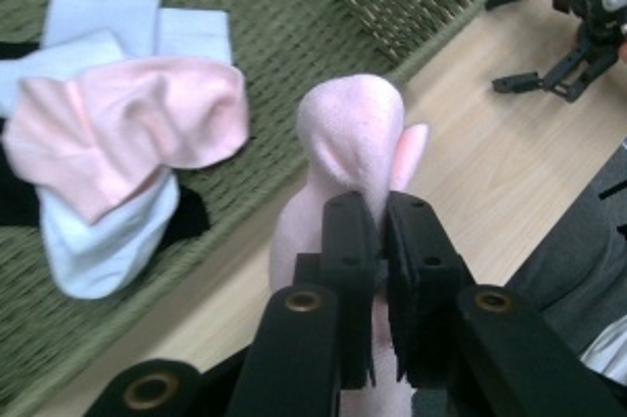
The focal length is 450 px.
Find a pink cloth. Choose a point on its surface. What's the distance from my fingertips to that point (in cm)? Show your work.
Where the fingertips would meet: pixel (368, 231), depth ≈ 11.4 cm
Pink cloth: pixel (148, 113), depth ≈ 28.4 cm
Forward = object depth − fingertip depth = 28.4 − 11.4 = 17.0 cm
Right of the fingertips ≈ -12.4 cm
Down from the fingertips ≈ -6.3 cm
Straight-line distance = √(forward² + right² + down²) = √(17.0² + (-12.4)² + (-6.3)²) = 22.0 cm
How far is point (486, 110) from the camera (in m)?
0.418
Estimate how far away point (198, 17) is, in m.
0.331
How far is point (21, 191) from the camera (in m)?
0.278
